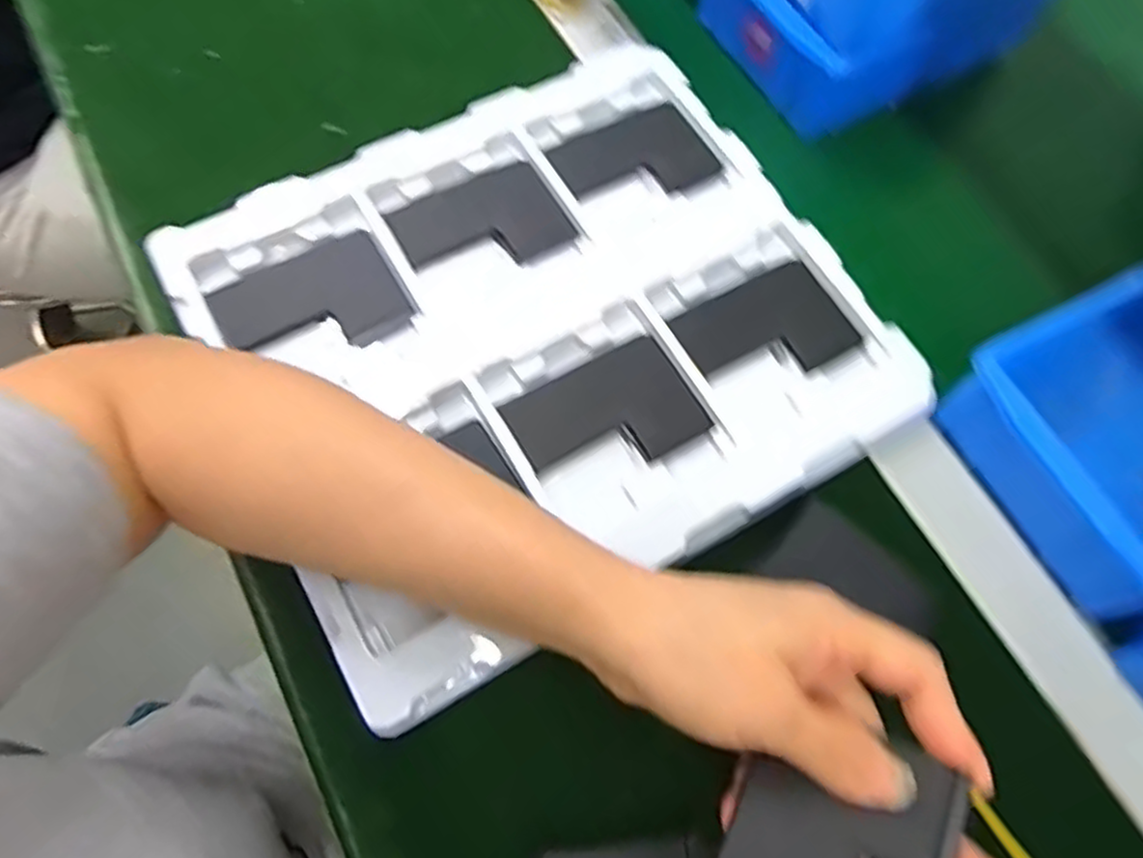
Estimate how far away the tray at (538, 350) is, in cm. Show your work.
Edge pixels: (330, 649), (921, 353)
True size ≈ 34.5 cm
Size in pixels = sqrt((921 - 330)^2 + (649 - 353)^2) = 661 px
Focal length ≈ 720 px
Depth = focal length * true size / size in pixels = 720 * 34.5 / 661 = 37.6 cm
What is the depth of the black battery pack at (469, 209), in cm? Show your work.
Edge pixels: (406, 256), (554, 197)
True size ≈ 8.9 cm
Size in pixels = sqrt((554 - 406)^2 + (256 - 197)^2) = 159 px
Depth = focal length * true size / size in pixels = 720 * 8.9 / 159 = 40.3 cm
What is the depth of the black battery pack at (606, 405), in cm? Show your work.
Edge pixels: (527, 458), (682, 378)
True size ≈ 8.8 cm
Size in pixels = sqrt((682 - 527)^2 + (458 - 378)^2) = 174 px
Depth = focal length * true size / size in pixels = 720 * 8.8 / 174 = 36.4 cm
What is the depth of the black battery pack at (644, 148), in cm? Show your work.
Edge pixels: (568, 188), (699, 135)
True size ≈ 8.4 cm
Size in pixels = sqrt((699 - 568)^2 + (188 - 135)^2) = 141 px
Depth = focal length * true size / size in pixels = 720 * 8.4 / 141 = 42.9 cm
